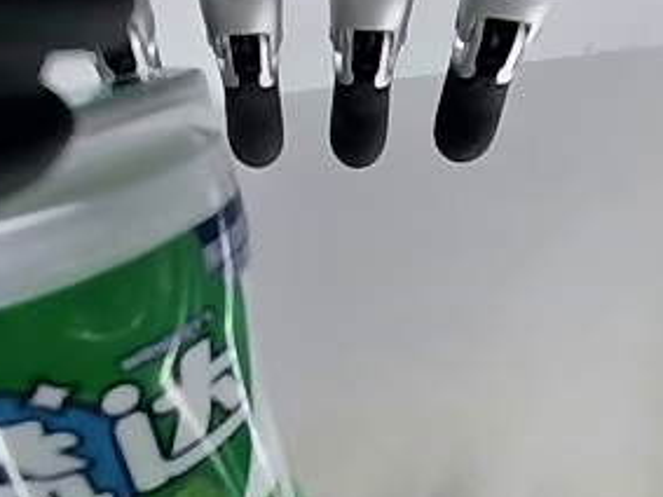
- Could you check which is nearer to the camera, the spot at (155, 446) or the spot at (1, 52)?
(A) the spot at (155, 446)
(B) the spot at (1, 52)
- B
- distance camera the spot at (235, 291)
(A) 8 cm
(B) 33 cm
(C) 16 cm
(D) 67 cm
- A
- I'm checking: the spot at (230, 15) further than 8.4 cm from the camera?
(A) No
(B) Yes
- B
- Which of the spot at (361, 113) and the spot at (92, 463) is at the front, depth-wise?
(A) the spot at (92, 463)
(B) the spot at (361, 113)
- A
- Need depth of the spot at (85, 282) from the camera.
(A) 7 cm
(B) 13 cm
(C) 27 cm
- A
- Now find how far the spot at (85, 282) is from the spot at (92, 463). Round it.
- 2 cm
